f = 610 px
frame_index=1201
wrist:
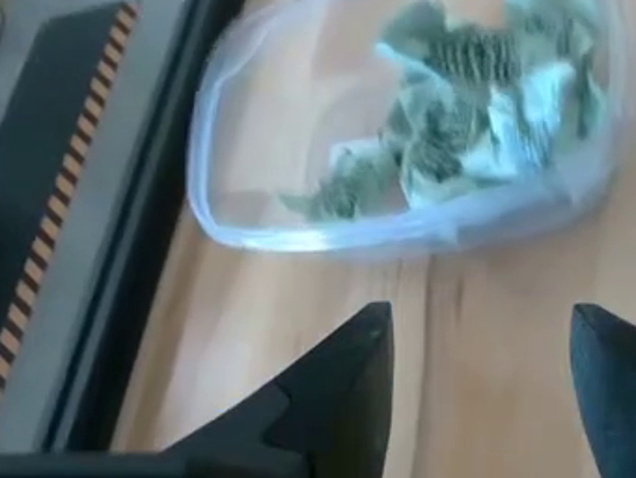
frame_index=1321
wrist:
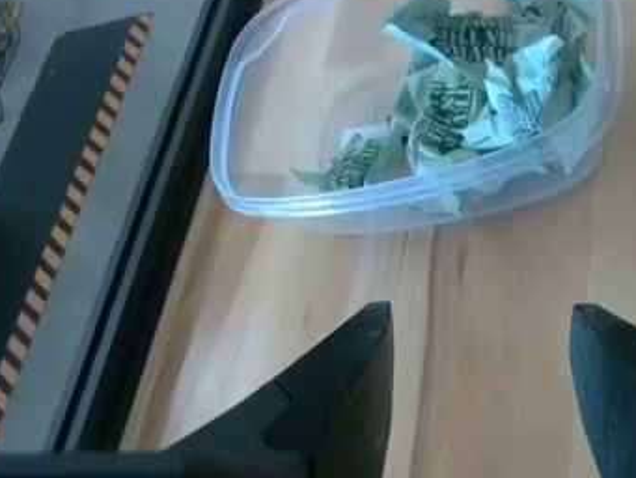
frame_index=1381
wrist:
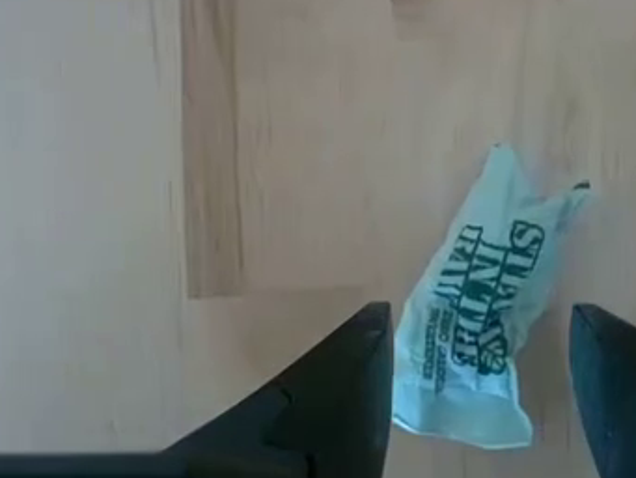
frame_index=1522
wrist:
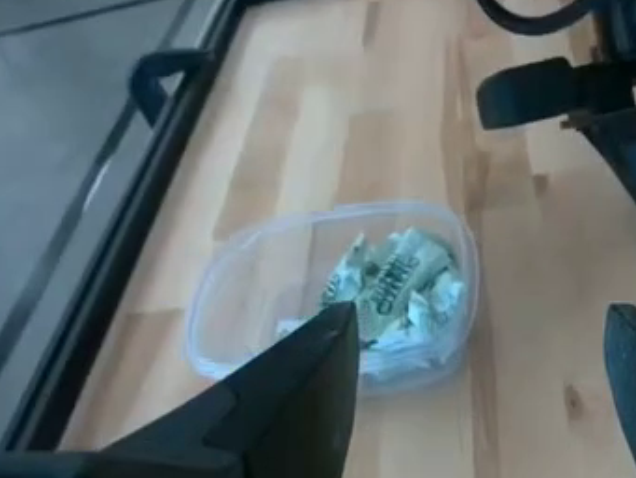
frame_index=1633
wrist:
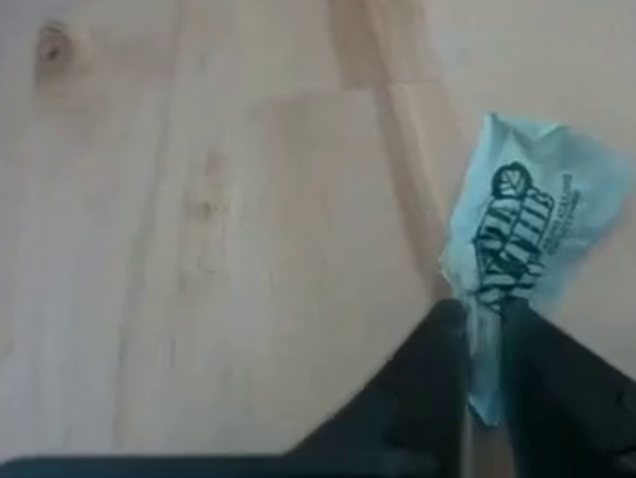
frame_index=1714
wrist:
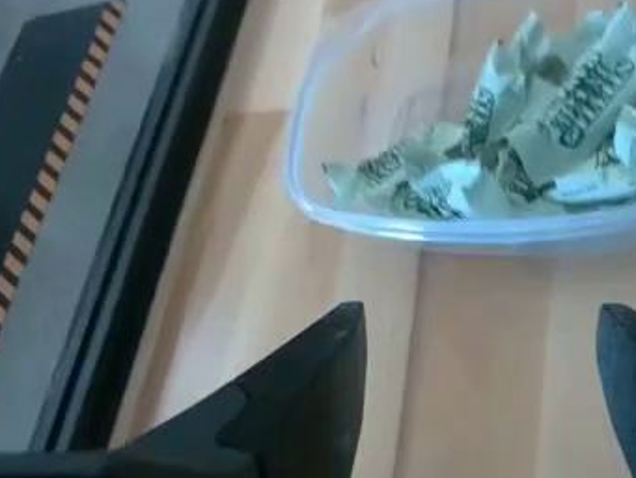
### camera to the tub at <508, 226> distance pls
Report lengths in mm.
roughly 171 millimetres

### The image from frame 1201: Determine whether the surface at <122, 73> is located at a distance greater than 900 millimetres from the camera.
yes

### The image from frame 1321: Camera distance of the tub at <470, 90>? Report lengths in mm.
roughly 192 millimetres

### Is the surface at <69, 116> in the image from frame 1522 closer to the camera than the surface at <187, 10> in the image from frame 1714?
no

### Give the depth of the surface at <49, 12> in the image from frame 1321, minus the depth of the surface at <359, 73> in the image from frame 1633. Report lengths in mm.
2408 millimetres

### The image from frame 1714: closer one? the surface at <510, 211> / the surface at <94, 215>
the surface at <510, 211>

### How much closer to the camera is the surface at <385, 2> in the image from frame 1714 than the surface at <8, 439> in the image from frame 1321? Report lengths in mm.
1382 millimetres

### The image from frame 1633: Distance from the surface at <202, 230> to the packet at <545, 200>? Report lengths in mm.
roughly 65 millimetres

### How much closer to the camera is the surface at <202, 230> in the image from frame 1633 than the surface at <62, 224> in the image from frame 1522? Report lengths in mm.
1989 millimetres

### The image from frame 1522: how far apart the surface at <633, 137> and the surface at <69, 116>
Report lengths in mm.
roughly 2629 millimetres

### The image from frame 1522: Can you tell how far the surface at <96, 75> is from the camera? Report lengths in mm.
roughly 2792 millimetres

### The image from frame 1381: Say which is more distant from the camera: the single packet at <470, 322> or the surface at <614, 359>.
the single packet at <470, 322>

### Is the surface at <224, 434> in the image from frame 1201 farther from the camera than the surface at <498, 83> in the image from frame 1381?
no

